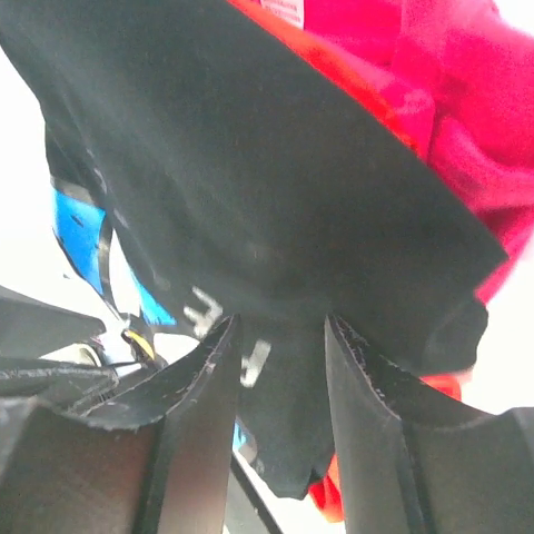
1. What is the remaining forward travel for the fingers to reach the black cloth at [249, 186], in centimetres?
2.6 centimetres
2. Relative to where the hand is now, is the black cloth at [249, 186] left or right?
left
